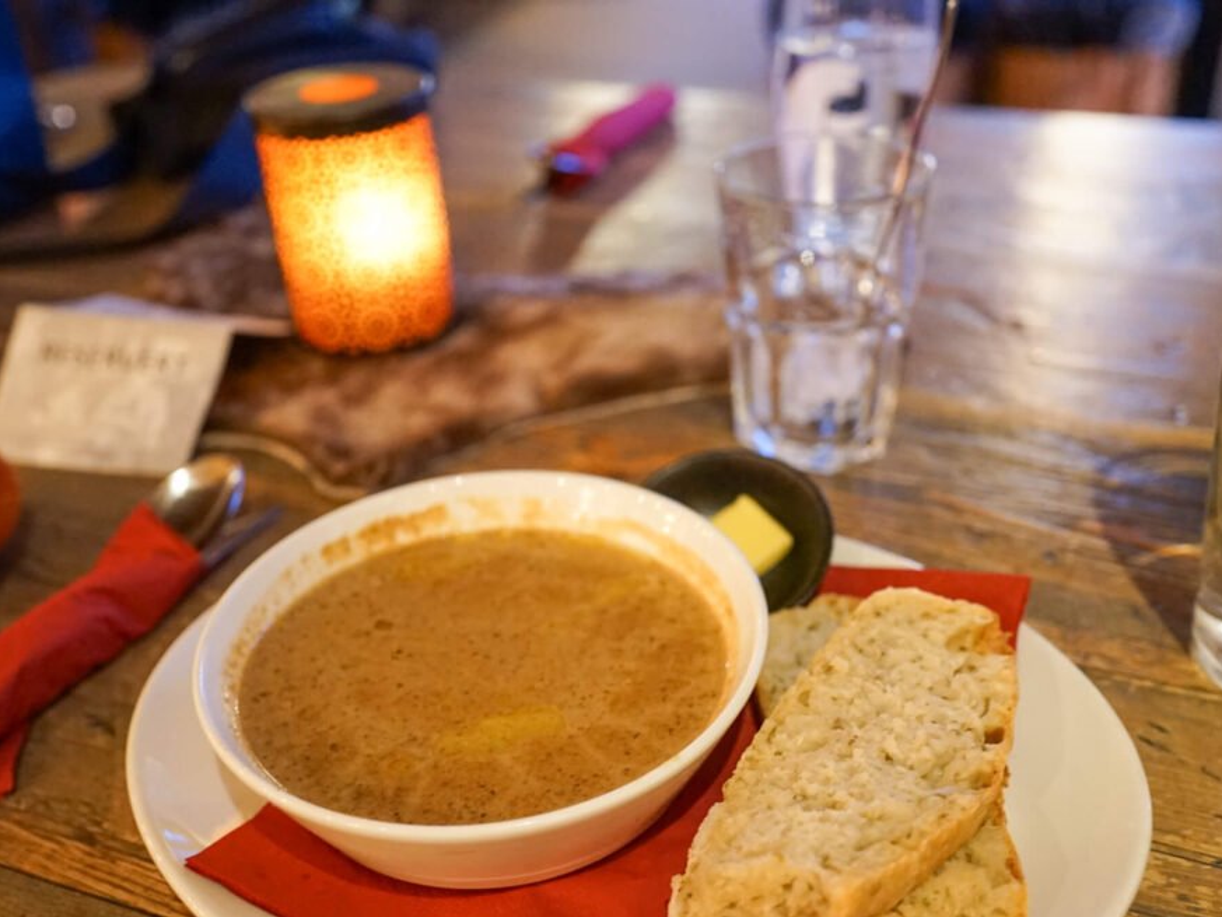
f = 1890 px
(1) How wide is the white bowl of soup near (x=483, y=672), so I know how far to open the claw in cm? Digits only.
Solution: 15.4
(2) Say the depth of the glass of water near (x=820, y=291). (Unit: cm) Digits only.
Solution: 67.6
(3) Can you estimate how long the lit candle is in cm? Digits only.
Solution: 10.4
